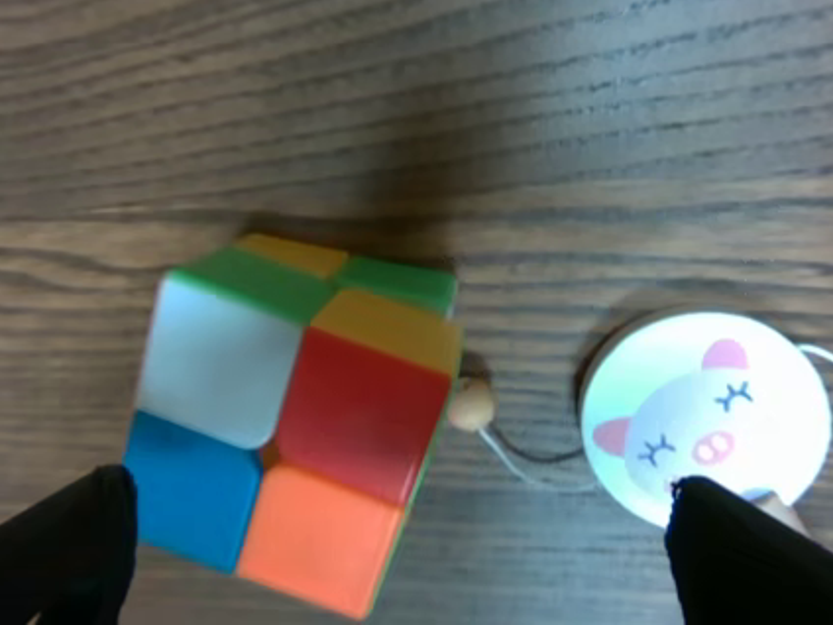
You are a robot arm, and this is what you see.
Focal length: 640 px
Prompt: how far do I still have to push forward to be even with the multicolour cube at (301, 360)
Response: 1.3 cm.

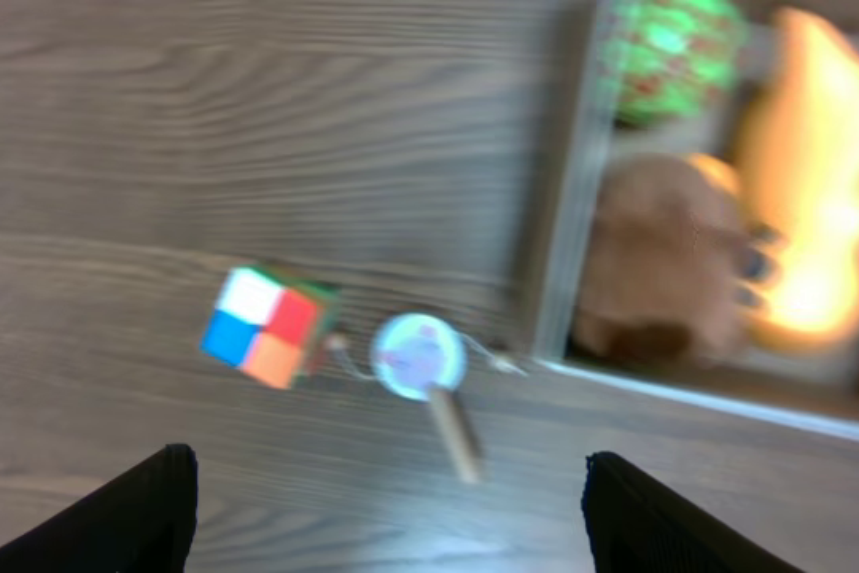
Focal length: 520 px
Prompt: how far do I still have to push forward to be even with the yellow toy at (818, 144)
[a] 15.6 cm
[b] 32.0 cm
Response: a

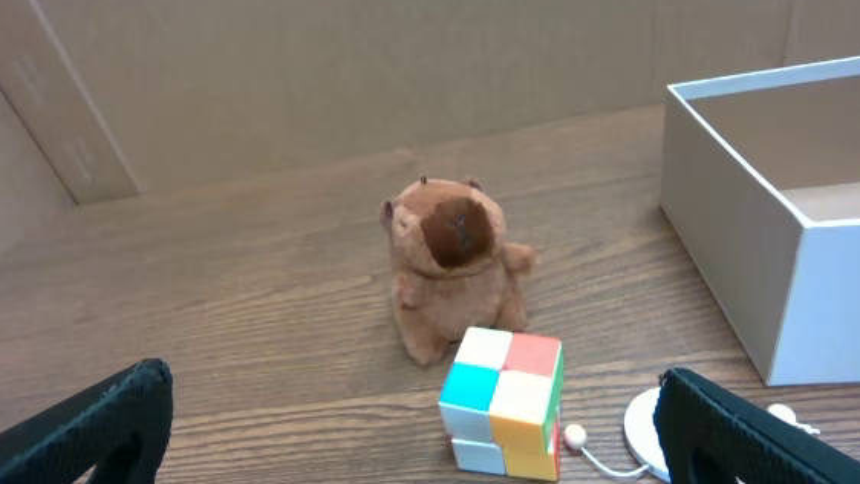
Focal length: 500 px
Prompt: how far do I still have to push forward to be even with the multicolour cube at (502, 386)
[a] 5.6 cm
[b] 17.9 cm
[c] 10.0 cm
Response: c

